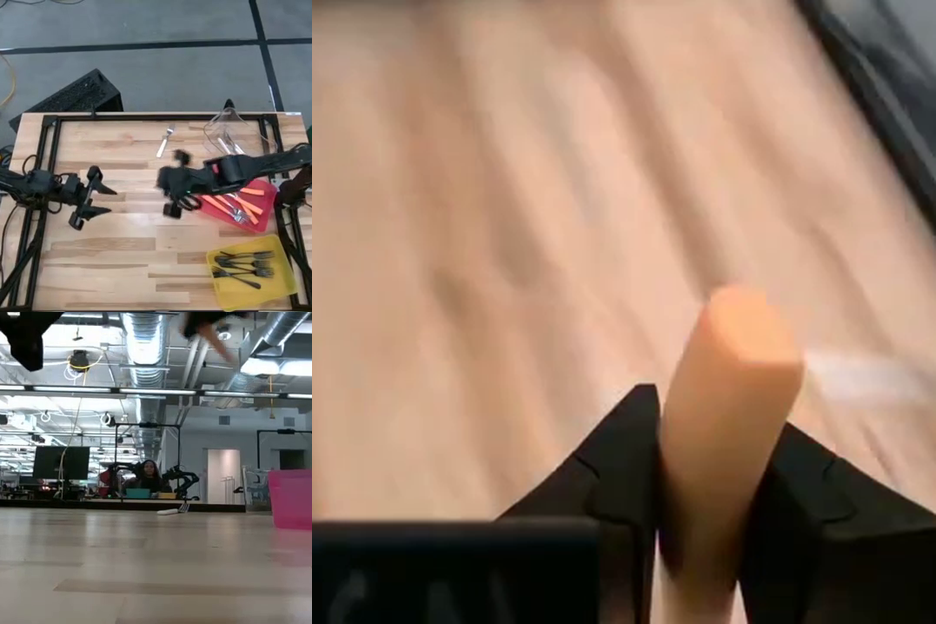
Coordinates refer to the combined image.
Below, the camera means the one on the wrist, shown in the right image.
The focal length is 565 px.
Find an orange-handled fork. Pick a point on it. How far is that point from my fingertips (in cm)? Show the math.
Where the fingertips would meet: at (689, 411), depth ~ 10.9 cm
Orange-handled fork: at (728, 408), depth ~ 7.1 cm
Ahead = object depth - fingertip depth = 7.1 - 10.9 = -3.8 cm
Right of the fingertips ~ 0.1 cm
Down from the fingertips ~ -0.7 cm
Distance = sqrt(ahead**2 + right**2 + down**2) = sqrt((-3.8)**2 + 0.1**2 + (-0.7)**2) = 3.9 cm
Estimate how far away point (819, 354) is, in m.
0.404
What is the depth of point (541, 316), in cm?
37.9
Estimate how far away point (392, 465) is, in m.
0.327
